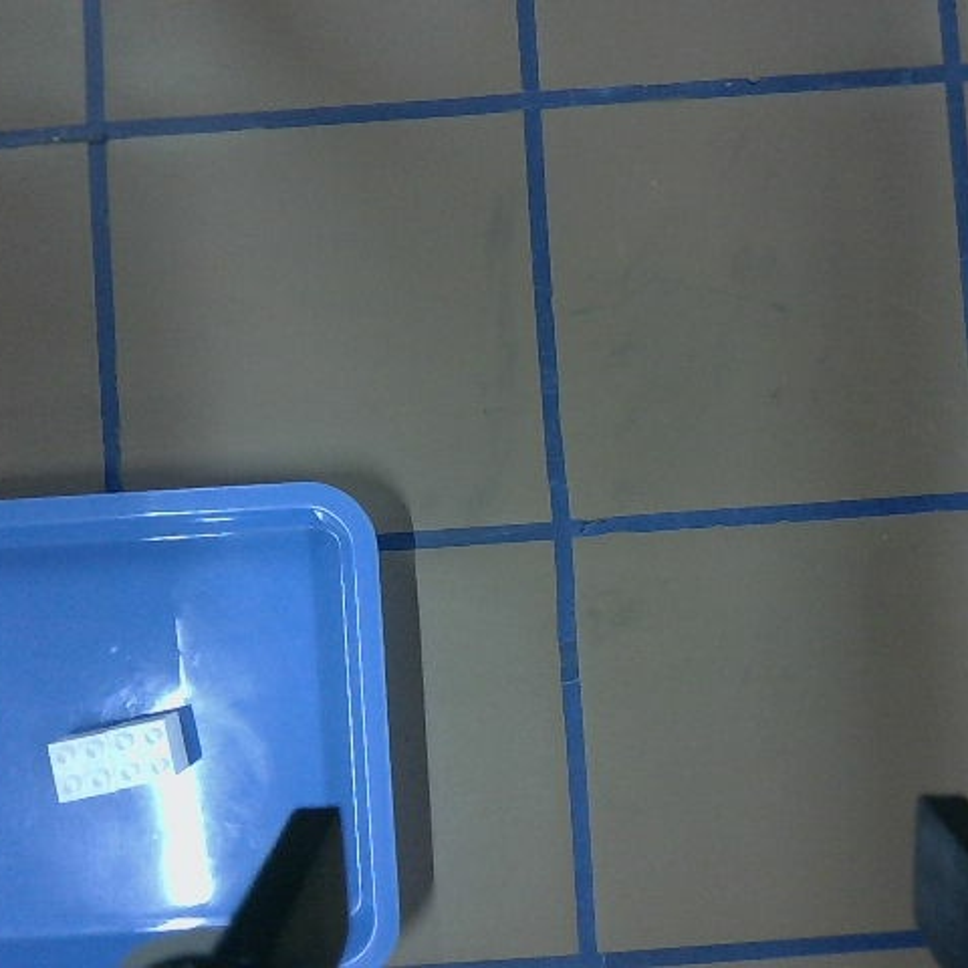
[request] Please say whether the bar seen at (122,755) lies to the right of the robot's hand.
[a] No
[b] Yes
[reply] [a] No
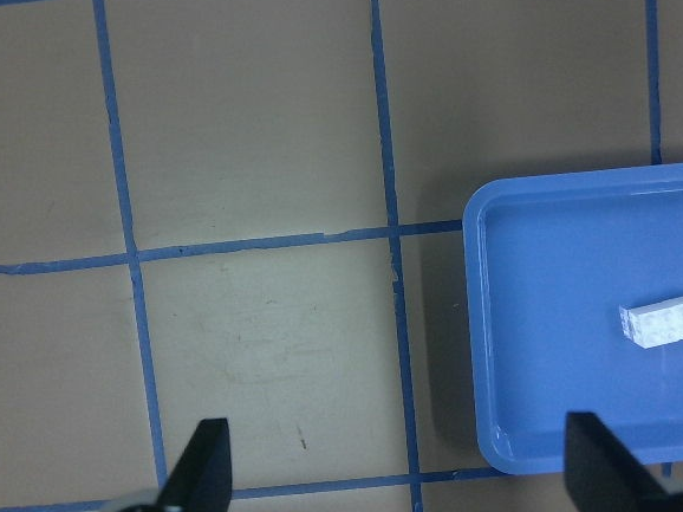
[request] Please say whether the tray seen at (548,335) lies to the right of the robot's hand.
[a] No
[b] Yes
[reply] [b] Yes
